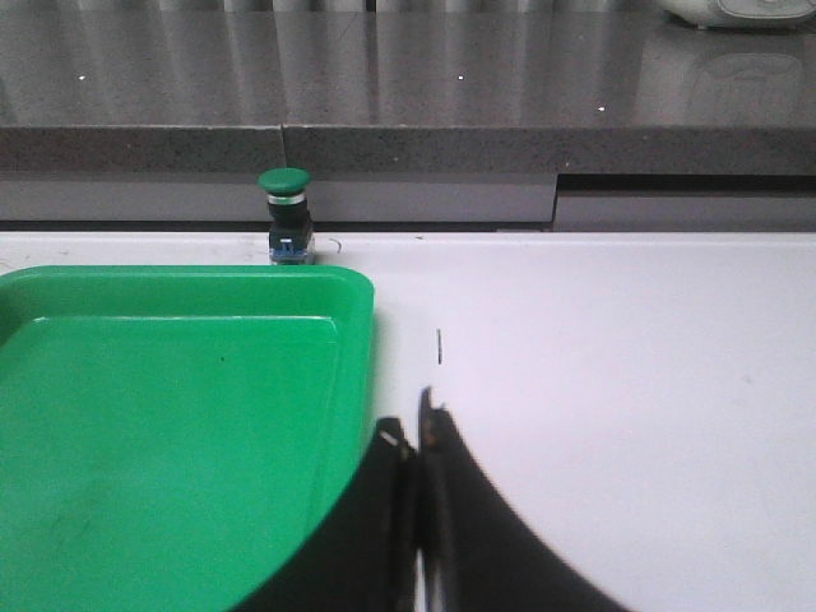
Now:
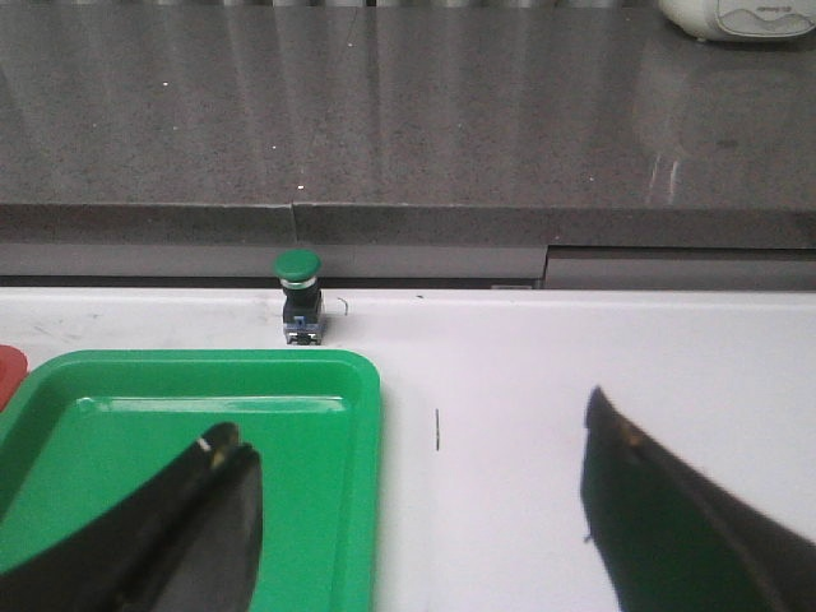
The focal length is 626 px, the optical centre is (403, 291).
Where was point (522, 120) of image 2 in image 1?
[525, 74]
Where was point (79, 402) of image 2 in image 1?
[36, 321]
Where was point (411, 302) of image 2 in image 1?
[409, 242]
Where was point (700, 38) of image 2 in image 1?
[700, 26]
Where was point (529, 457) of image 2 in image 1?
[546, 368]
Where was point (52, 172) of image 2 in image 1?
[30, 106]
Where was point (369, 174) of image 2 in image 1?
[364, 107]
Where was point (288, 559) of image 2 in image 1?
[262, 460]
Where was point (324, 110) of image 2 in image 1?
[320, 69]
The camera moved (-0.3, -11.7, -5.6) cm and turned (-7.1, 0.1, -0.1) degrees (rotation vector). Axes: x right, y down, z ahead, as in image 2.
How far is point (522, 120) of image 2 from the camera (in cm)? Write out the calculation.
In image 1: (525, 74)
Lens distortion: small
Corrected for the turn = (525, 74) rotated by (7.1, -0.1, 0.1) degrees = (531, -17)
Shift in y = -17 − 120 = -137 px
Pixels from centre = -17 − 291 = -308 px
Depth = (focal length × move down − pixels from centre × move ahead) / shift = (626 × (-11.7) − (-308) × (-5.6)) / (-137) = (-7324.2 − 1724.8) / (-137) = -9049 / (-137) = 66.1 cm
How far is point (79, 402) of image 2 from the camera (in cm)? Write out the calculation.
In image 1: (36, 321)
Lens distortion: small
Corrected for the turn = (36, 321) rotated by (7.1, -0.1, 0.1) degrees = (34, 243)
Shift in y = 243 − 402 = -159 px
Pixels from centre = 243 − 291 = -48 px
Depth = (focal length × move down − pixels from centre × move ahead) / shift = (626 × (-11.7) − (-48) × (-5.6)) / (-159) = (-7324.2 − 268.8) / (-159) = -7593 / (-159) = 47.8 cm
